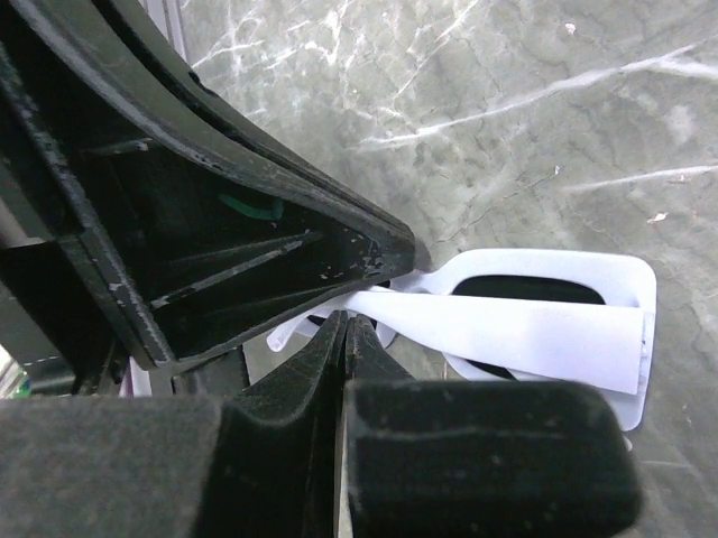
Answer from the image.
Q: How much distance separates the camera from the surface at (x=571, y=155)? Answer in centimetres.
A: 12.5
Q: From the viewpoint of this shot, is the surface at (x=429, y=27) under 6cm away?
A: no
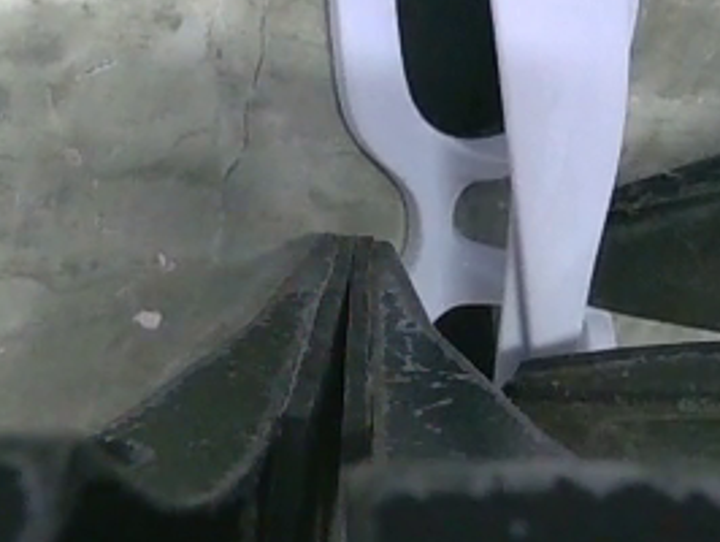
Q: How much distance separates the camera from the surface at (x=669, y=212)? Answer in centimetres.
A: 13.2
Q: From the viewpoint of this shot, is the surface at (x=531, y=31) under 25cm away?
A: yes
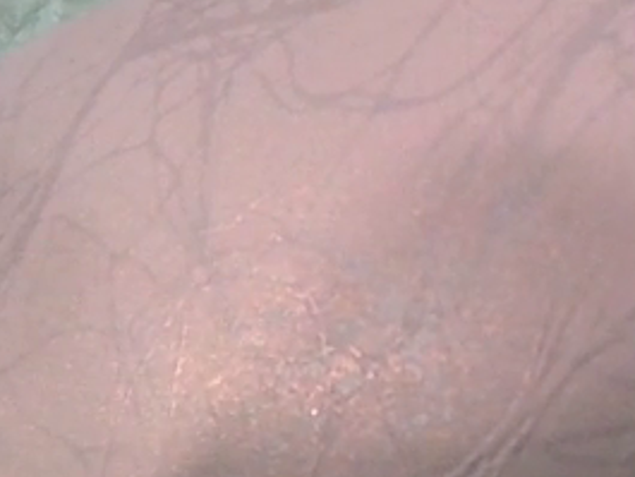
Q: How much distance separates the camera from the surface at (x=595, y=466)? Answer in centimetres.
A: 6.2
Q: From the viewpoint of this shot, is the surface at (x=451, y=142) under 3cm away?
A: no
